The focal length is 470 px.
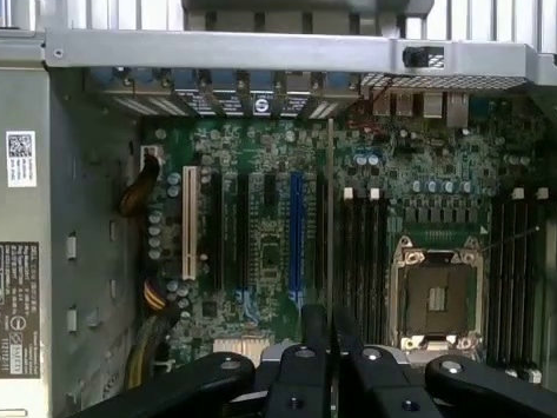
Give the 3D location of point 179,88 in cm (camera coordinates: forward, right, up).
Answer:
(25.3, -5.4, 6.6)

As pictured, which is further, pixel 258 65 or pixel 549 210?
pixel 549 210

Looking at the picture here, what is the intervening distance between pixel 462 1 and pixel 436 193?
168 millimetres

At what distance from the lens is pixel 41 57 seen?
0.21m

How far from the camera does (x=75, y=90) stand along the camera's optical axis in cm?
24.0

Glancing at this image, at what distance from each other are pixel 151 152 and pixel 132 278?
9.6 cm

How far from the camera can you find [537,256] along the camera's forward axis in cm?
37.5

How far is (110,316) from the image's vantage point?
1.000ft

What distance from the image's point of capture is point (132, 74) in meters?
0.24

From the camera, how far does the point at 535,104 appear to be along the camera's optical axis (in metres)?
0.36

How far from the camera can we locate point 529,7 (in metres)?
0.39

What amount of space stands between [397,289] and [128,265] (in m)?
0.21

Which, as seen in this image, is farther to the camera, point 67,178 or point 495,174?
point 495,174

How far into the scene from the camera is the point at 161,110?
1.041ft

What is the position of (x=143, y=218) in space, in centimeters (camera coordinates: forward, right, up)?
(35.9, -10.4, -0.7)

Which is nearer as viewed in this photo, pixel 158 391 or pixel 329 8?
pixel 158 391

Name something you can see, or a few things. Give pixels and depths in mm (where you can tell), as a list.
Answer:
- ram (330, 209)
- processor socket (436, 297): 374 mm

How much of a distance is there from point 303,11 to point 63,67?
0.23 meters
